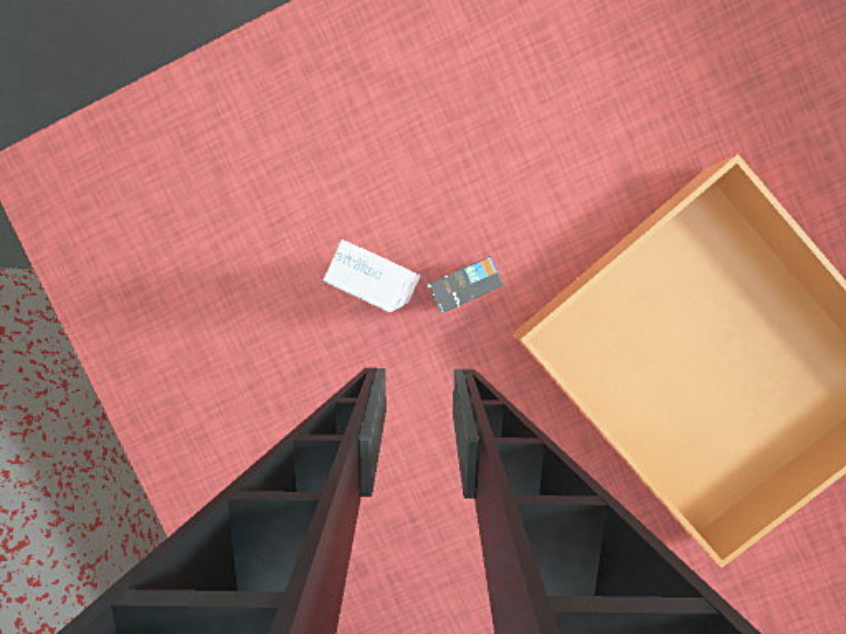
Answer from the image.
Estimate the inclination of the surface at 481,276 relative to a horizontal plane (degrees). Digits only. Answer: 0
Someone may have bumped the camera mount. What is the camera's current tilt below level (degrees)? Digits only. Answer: 85
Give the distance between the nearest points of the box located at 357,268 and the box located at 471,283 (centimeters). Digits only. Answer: 1
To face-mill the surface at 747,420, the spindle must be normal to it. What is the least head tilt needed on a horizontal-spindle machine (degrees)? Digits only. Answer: 90
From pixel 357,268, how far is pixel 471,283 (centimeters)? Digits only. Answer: 8
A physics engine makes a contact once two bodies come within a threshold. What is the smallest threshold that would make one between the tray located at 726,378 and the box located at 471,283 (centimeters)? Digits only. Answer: 4
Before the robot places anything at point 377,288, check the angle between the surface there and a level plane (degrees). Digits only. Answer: 0
